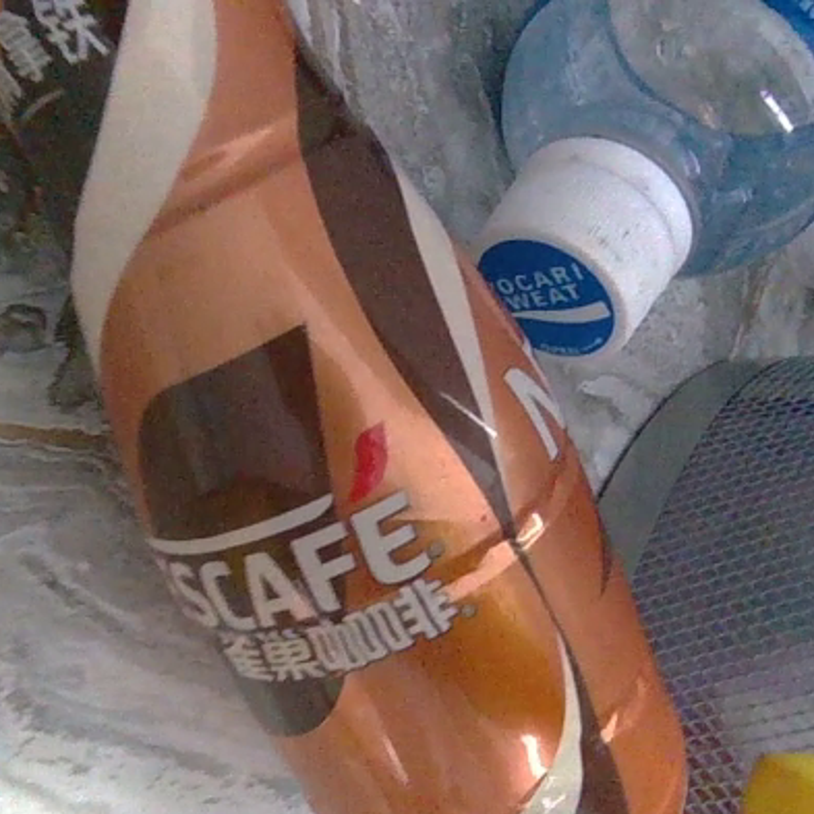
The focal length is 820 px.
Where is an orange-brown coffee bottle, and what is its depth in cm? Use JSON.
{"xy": [365, 502], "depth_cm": 8.6}
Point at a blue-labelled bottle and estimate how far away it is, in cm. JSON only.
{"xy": [678, 133], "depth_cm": 13.3}
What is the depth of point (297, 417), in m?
0.085
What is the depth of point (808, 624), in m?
0.182
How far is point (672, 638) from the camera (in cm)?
20.1
